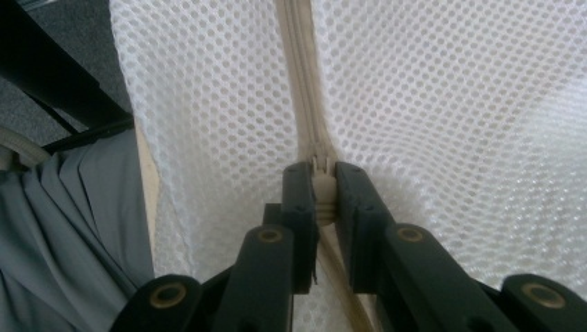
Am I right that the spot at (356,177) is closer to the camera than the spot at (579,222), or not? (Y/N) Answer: Y.
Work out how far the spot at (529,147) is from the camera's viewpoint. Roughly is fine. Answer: 12 centimeters.
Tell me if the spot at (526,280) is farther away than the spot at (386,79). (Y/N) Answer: N.
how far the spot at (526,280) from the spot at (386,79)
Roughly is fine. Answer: 9 centimeters.
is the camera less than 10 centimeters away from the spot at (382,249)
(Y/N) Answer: Y.
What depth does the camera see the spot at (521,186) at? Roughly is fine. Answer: 12 centimeters.
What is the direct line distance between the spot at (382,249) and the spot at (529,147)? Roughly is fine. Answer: 10 centimeters.
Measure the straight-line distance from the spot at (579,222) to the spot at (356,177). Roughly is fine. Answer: 9 centimeters.
